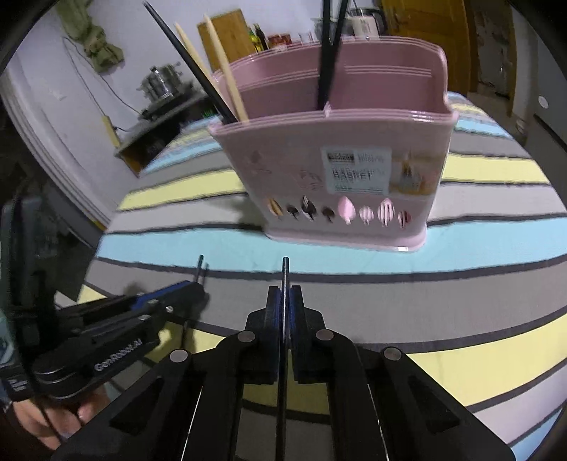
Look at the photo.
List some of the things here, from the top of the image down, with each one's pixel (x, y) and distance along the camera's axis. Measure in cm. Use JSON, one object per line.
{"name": "metal pot", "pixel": [164, 82], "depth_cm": 88.5}
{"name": "wooden chopstick", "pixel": [238, 104], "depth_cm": 13.2}
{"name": "pink plastic basket", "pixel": [365, 169], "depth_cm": 11.1}

